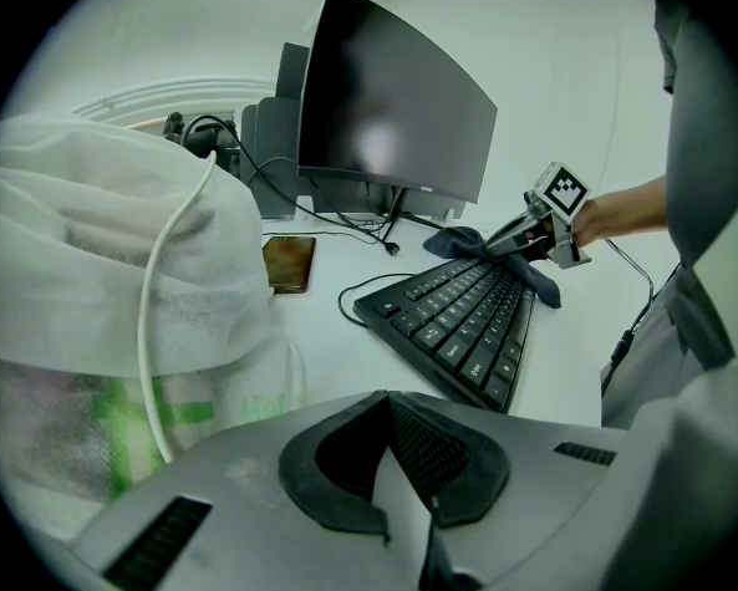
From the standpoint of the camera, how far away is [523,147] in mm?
525

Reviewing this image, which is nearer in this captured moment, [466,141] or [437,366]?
[437,366]

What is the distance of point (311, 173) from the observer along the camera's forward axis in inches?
10.31

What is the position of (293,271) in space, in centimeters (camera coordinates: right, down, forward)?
(-8.6, -2.7, 20.6)

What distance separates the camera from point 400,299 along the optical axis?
0.156 metres

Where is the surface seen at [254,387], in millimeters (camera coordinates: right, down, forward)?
(-56, 44, 79)

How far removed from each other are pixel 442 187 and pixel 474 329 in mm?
450

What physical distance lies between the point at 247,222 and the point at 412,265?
0.761 ft

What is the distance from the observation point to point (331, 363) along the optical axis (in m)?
0.127

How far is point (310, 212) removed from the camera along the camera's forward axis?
1.309ft

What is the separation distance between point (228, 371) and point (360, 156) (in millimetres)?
356

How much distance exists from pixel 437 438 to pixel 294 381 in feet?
0.284

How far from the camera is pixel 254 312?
89mm

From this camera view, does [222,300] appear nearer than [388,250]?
Yes

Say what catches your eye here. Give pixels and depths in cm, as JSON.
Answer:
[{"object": "phone", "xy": [286, 260], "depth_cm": 22.6}]

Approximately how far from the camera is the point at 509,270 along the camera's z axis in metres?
0.274

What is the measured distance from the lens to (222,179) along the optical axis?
84 millimetres

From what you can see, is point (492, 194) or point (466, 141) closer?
point (466, 141)
